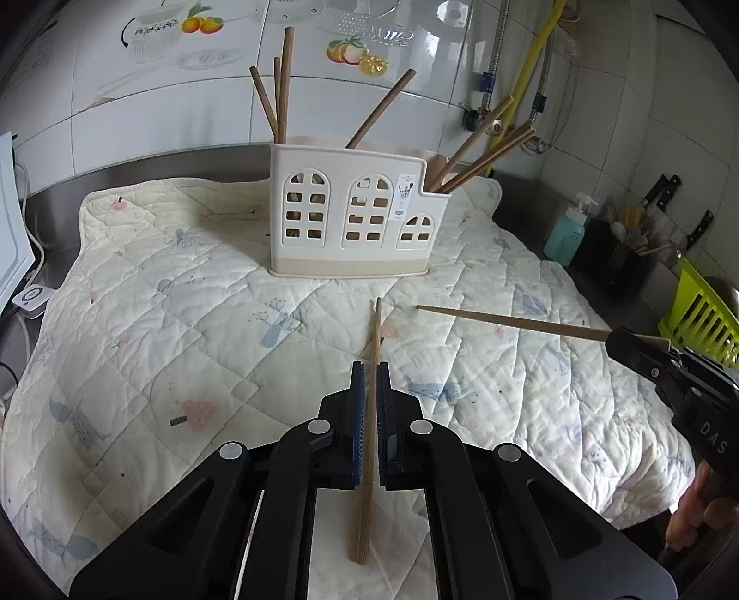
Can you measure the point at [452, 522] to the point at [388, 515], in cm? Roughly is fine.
13 cm
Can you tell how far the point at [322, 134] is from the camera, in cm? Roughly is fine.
39 cm
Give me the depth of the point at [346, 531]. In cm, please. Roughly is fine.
13 cm
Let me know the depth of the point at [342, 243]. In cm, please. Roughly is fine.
29 cm
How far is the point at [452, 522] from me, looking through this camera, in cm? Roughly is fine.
4 cm
